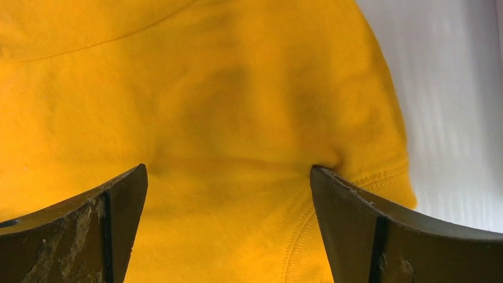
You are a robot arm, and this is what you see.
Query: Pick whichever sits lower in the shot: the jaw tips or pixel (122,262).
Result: pixel (122,262)
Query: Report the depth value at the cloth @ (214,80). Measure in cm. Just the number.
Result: 14.2
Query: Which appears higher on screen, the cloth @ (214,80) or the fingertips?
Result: the cloth @ (214,80)
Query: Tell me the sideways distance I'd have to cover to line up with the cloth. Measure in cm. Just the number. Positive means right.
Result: -0.7
